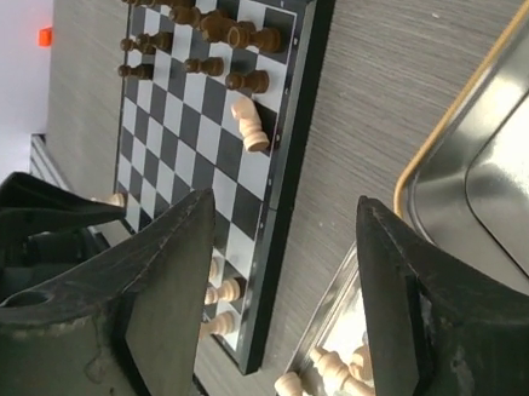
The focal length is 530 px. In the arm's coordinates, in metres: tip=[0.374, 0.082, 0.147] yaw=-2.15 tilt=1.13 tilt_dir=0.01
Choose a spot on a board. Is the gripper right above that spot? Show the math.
Board: at (184, 154)
Going straight down, the gripper lands at: (508, 179)
Offset right in the image: about -0.284 m
Offset up in the image: about 0.001 m
Image right, in the arm's axes = (cos(yaw), sin(yaw)) = (cos(-2.15), sin(-2.15)) = (-0.547, -0.837)
Image up, in the arm's axes = (-sin(yaw), cos(yaw)) = (0.837, -0.547)
Move = offset right * image right + offset up * image up = -0.284 * (-0.547, -0.837) + 0.001 * (0.837, -0.547) = (0.156, 0.237) m
New position = tip + move = (0.374, 0.082) + (0.156, 0.237) = (0.530, 0.319) m
Length of the move = sqrt(0.156^2 + 0.237^2) = 0.284 m
Lined up (within 0.02 m)? 0.284 >= 0.02, so no
